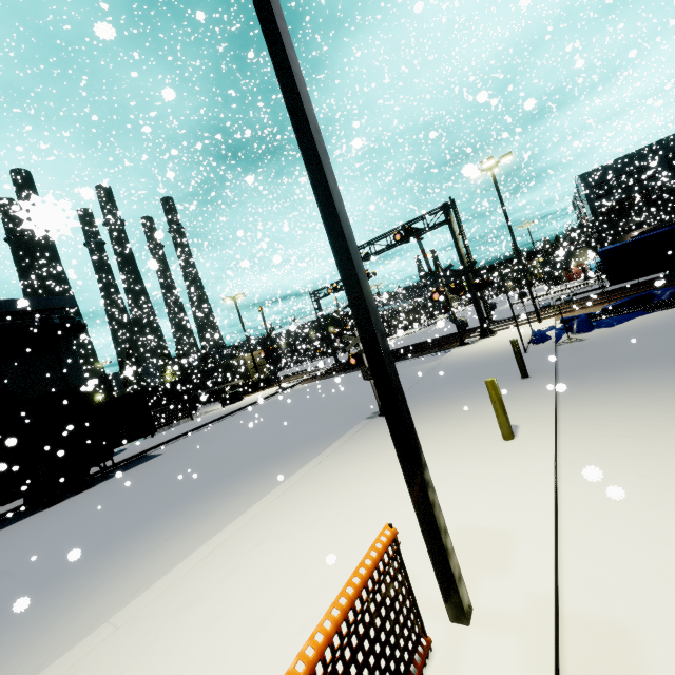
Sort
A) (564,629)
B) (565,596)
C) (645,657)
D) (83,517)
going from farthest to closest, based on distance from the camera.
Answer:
(83,517) > (565,596) > (564,629) > (645,657)

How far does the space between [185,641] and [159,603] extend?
44.4 inches

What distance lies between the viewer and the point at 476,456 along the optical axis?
19.8 ft

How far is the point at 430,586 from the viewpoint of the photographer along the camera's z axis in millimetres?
3506

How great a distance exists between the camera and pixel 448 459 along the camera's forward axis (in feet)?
20.5

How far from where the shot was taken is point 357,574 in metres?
2.46

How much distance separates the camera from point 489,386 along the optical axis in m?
6.27

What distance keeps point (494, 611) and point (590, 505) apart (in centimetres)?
208

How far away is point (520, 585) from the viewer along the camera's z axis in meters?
3.19

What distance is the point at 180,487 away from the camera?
10.8 meters

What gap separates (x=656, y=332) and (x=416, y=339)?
3117 cm

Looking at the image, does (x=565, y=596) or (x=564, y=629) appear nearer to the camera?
(x=564, y=629)

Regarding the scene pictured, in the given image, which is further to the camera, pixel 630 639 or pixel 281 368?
pixel 281 368

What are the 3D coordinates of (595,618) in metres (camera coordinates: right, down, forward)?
(2.17, 2.37, 2.85)

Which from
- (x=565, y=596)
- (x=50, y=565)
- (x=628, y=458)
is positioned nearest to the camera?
(x=565, y=596)

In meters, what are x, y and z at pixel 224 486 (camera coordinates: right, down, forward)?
(-3.22, 4.24, 9.59)

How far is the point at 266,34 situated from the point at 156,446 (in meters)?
21.9

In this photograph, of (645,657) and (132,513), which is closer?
(645,657)

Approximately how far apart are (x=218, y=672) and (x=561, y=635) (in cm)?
315

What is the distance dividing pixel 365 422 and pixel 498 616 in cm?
749

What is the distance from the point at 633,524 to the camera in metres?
3.67

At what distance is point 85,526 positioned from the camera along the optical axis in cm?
994

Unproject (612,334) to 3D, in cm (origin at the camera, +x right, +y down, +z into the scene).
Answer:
(1006, -10, 1236)
